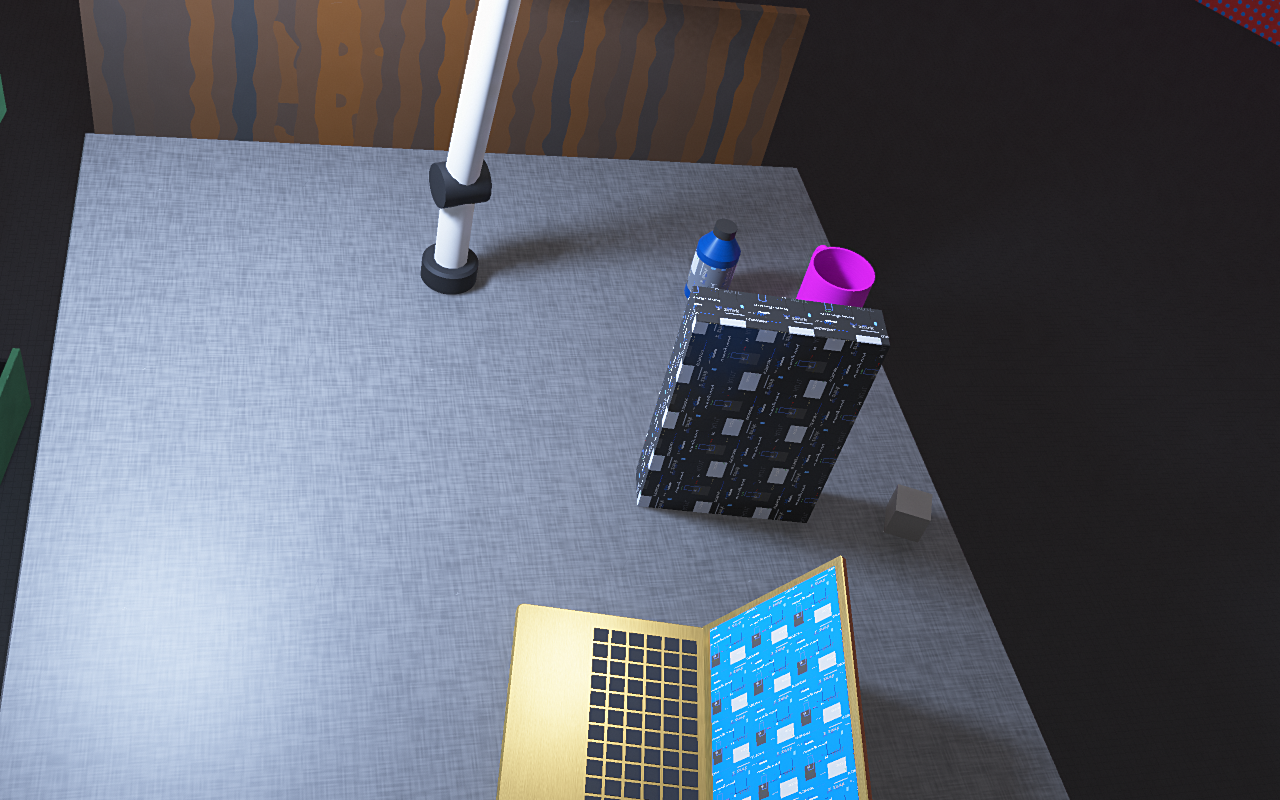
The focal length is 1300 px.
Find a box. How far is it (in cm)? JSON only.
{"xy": [757, 403], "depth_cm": 138.9}
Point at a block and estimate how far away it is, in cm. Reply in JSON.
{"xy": [908, 513], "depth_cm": 152.9}
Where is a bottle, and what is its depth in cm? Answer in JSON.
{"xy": [715, 258], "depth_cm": 171.4}
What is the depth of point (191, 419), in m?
1.466
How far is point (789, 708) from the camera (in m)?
1.242
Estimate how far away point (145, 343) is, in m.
1.530
